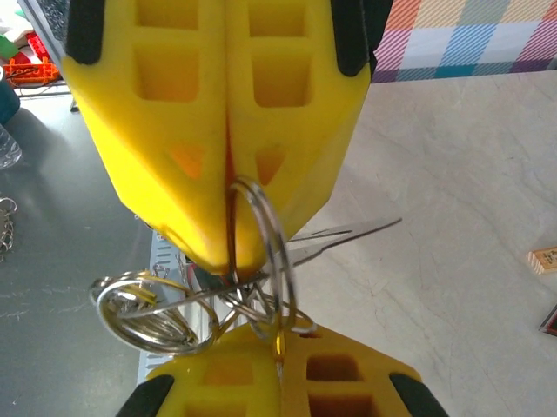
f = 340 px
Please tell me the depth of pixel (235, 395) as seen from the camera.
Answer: approx. 5.9 centimetres
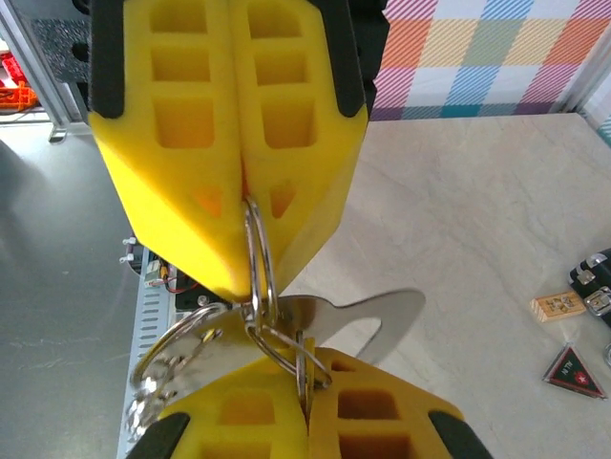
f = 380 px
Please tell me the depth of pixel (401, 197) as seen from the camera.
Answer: approx. 60.2 centimetres
